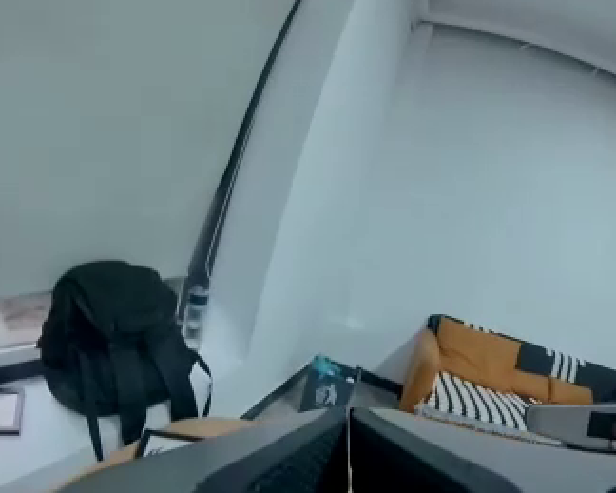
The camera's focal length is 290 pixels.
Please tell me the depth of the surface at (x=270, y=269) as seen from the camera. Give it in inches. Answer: Approximately 40.5 inches.
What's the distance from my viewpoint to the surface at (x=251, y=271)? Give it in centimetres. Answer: Approximately 103.5 centimetres.
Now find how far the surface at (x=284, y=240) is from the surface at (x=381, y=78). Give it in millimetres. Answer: Approximately 1170 millimetres.
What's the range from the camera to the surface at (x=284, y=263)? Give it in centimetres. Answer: Approximately 110.8 centimetres.
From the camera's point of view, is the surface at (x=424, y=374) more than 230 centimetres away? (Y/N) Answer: N.
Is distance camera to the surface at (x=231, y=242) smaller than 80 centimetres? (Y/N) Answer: N.
